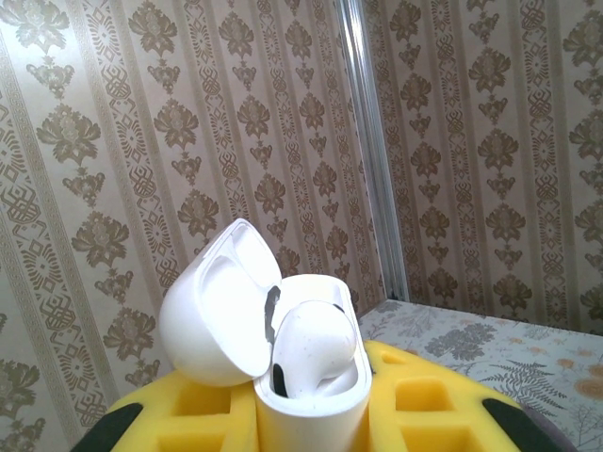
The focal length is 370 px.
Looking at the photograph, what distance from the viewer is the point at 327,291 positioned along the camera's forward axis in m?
0.100

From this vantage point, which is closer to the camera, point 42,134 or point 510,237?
point 42,134

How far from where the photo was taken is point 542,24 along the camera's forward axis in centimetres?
54.9

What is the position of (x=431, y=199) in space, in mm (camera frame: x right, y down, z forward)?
(264, -57, 760)

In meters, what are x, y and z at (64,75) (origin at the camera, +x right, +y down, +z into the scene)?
(-0.296, -0.186, 0.447)

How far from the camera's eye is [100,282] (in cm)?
47.6

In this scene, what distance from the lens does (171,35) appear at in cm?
53.4

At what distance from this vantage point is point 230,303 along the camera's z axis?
0.070 metres

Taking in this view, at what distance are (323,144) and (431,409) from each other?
70.1cm

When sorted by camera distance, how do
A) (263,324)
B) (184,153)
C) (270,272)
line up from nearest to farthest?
(263,324) → (270,272) → (184,153)

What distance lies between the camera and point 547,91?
0.565 m

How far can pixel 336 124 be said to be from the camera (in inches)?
30.22

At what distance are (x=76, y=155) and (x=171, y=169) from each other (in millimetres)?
120

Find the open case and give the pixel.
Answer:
(316, 395)

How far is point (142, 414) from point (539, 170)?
69.2 centimetres

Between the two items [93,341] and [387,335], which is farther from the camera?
[387,335]

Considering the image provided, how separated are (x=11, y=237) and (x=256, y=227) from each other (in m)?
0.335

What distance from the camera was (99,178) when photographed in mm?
474
